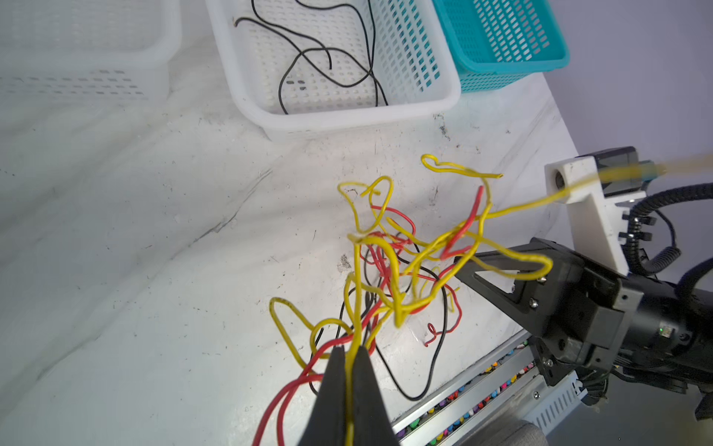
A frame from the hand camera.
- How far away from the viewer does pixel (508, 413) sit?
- 0.353m
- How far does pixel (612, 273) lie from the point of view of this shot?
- 0.180m
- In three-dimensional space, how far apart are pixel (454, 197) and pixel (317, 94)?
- 0.258m
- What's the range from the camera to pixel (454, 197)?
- 0.407m
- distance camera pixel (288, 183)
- 0.321m
